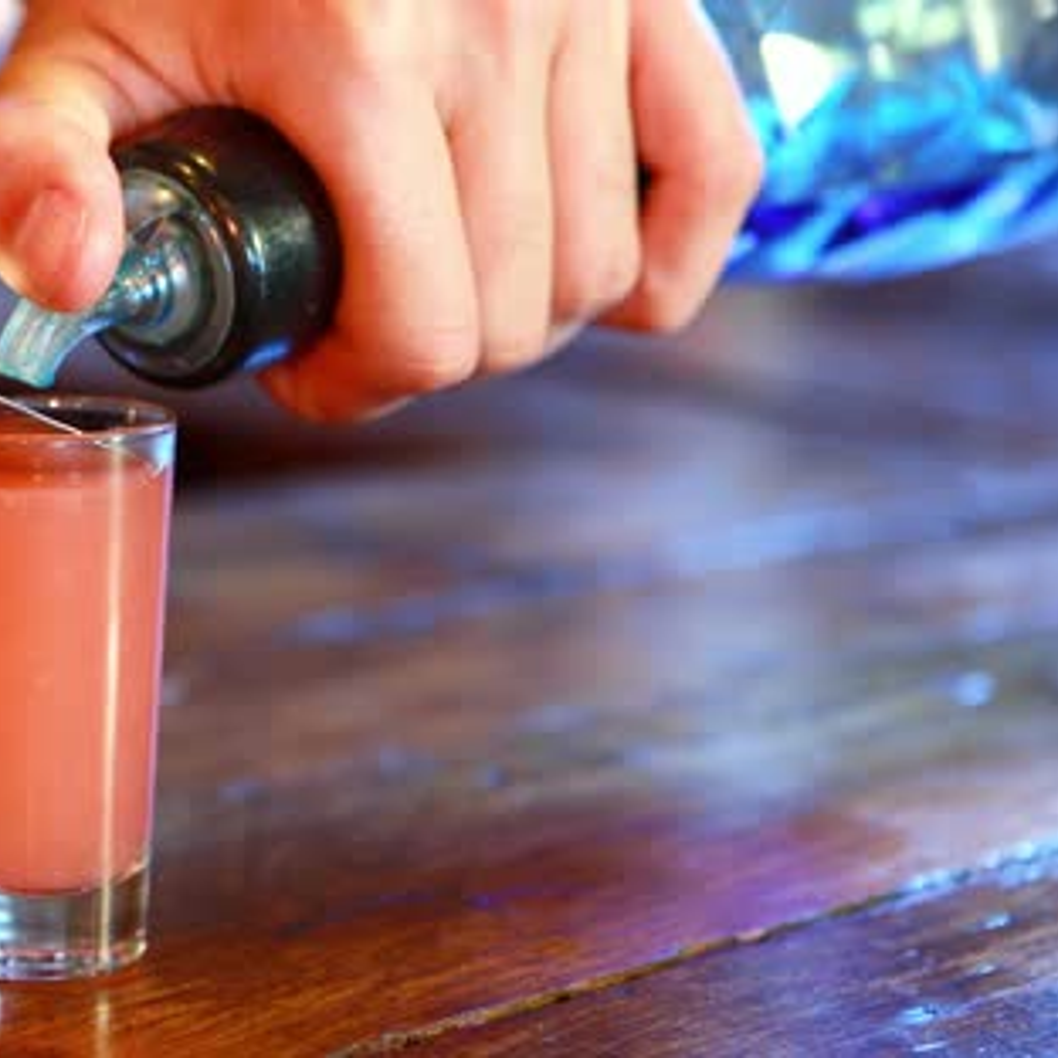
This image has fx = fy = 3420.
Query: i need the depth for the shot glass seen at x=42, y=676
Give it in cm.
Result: It's about 54.2 cm away.
